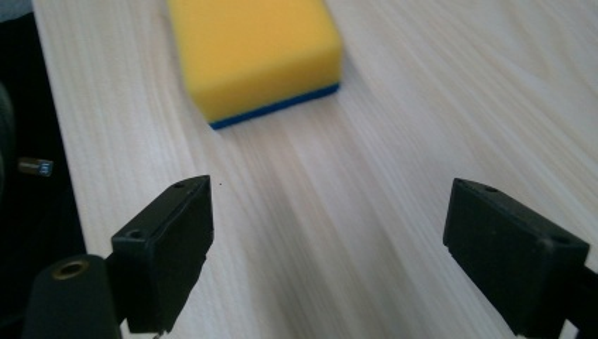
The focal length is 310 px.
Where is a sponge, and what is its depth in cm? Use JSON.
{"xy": [260, 45], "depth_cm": 13.1}
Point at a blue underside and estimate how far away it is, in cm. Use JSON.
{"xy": [263, 110], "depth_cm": 15.5}
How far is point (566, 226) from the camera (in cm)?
13.2
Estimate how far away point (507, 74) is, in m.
0.156
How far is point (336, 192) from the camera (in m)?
0.144
